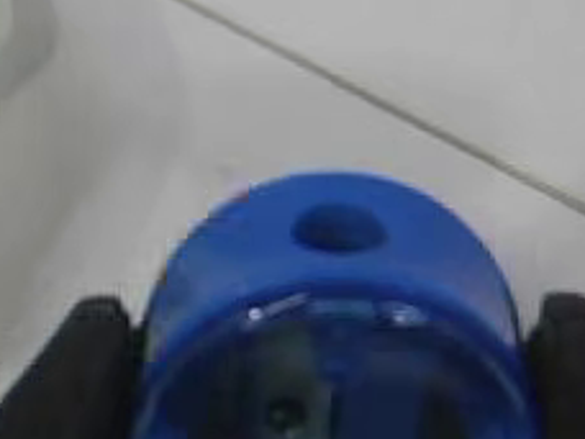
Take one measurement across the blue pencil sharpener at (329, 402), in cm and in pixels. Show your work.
True size ≈ 3.2 cm
Opposite edges: (140, 395), (532, 410)
Size in the image = sqrt((532 - 140)^2 + (410 - 395)^2) = 392 px
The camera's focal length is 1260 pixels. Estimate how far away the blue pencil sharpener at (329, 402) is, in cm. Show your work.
Distance from the camera = focal length * true size / size in the image = 1260 * 3.2 / 392 = 10.3 cm
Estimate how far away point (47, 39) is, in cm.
39.7
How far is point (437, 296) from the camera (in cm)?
10.0
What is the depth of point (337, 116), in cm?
38.1
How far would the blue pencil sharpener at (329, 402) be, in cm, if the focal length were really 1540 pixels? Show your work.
Distance from the camera = focal length * true size / size in the image = 1540 * 3.2 / 392 = 12.6 cm
